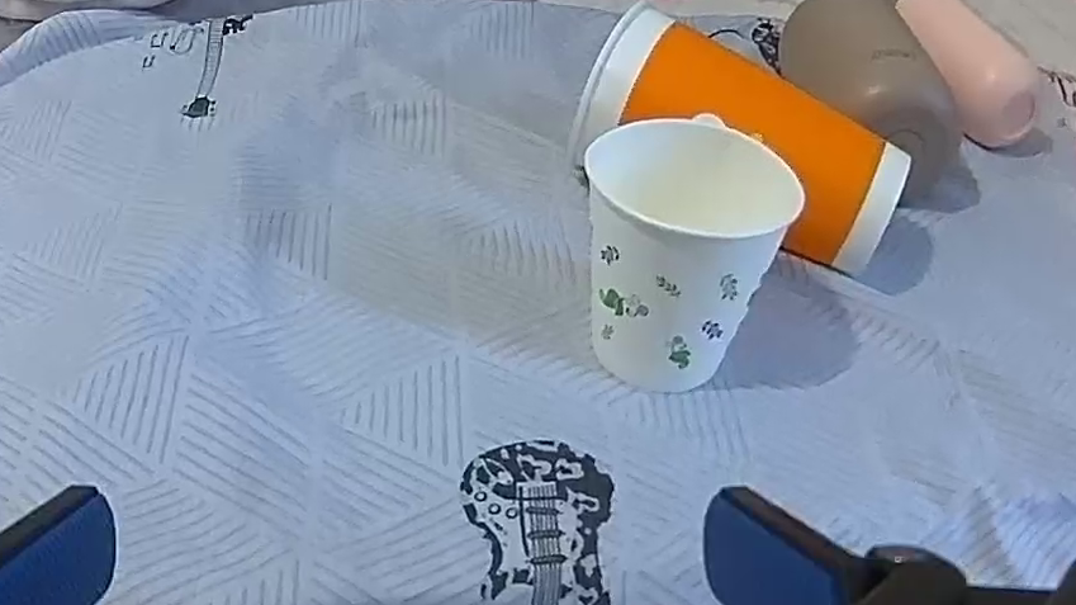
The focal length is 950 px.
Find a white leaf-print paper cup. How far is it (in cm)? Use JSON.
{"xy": [693, 204], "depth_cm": 30.4}
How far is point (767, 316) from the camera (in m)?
0.363
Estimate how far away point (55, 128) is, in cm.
46.4
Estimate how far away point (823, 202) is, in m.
0.353
